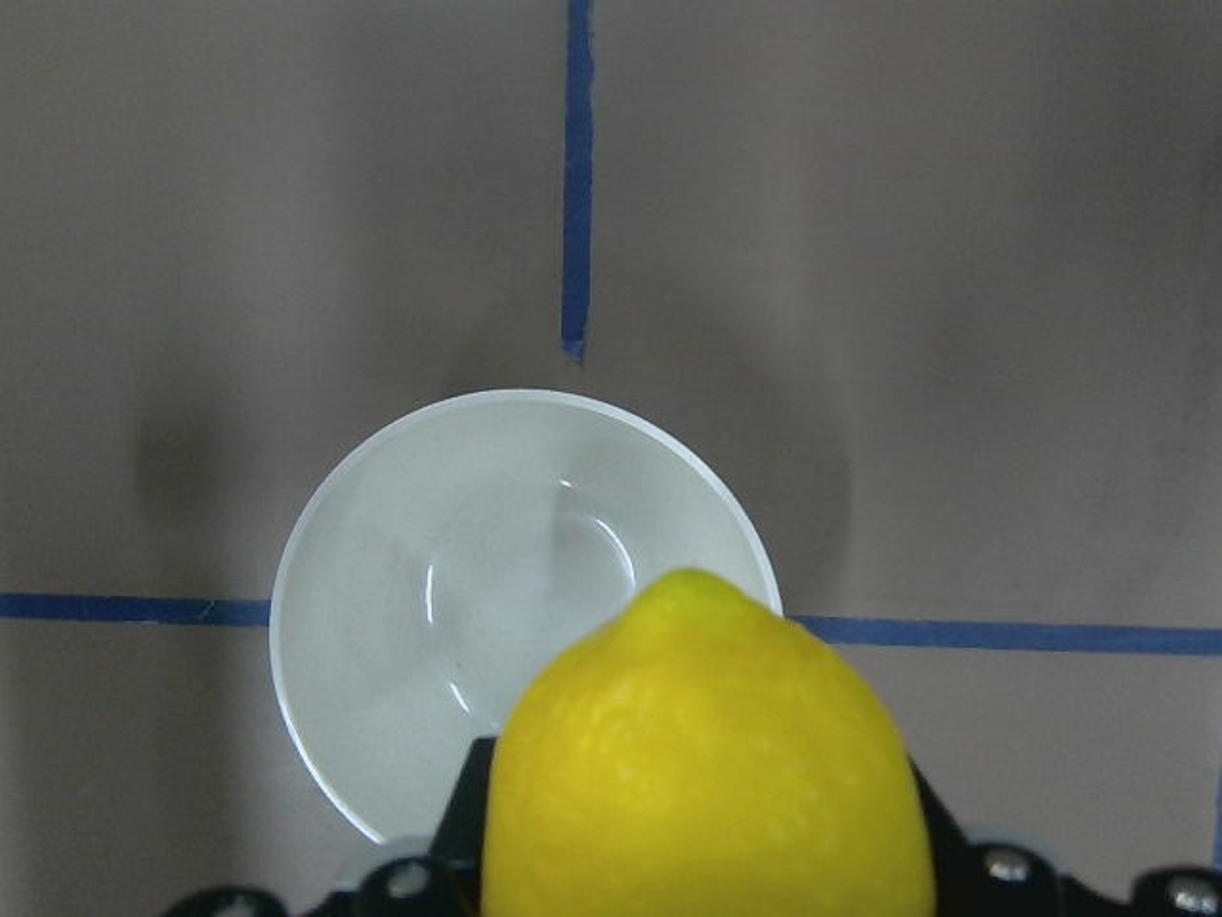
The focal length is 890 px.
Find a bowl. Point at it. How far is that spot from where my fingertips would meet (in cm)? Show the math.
Where the fingertips would meet: at (680, 778), depth ≈ 16.0 cm
Bowl: at (493, 524), depth ≈ 32.5 cm
Ahead = object depth - fingertip depth = 32.5 - 16.0 = 16.5 cm
Right of the fingertips ≈ -5.6 cm
Down from the fingertips ≈ -3.4 cm
Distance = sqrt(ahead^2 + right^2 + down^2) = sqrt(16.5^2 + (-5.6)^2 + (-3.4)^2) = 17.8 cm
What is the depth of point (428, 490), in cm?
30.6
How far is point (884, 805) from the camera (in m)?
0.131
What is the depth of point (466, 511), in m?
0.322
